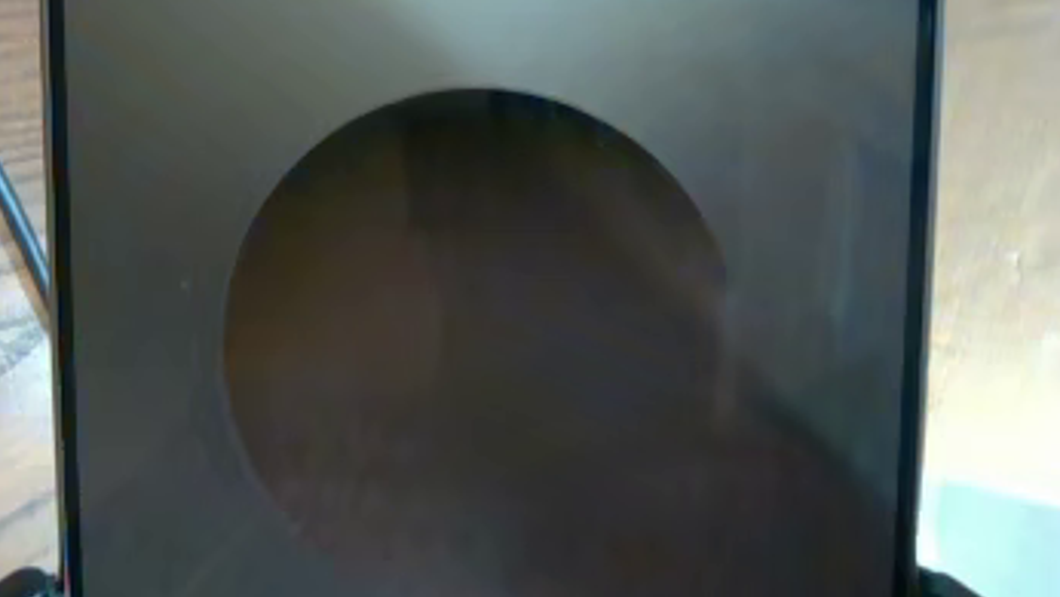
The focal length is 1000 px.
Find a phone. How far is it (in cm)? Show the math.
Position in the image: (491, 1)
Edge pixels: (53, 287), (926, 287)
Apparent size = 926 - 53 = 873 px
Physical size ≈ 7.5 cm
Distance = focal length * physical size / apparent size = 1000 * 7.5 / 873 = 8.6 cm
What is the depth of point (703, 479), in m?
0.087
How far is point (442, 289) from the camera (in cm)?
8.6
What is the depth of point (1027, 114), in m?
0.743
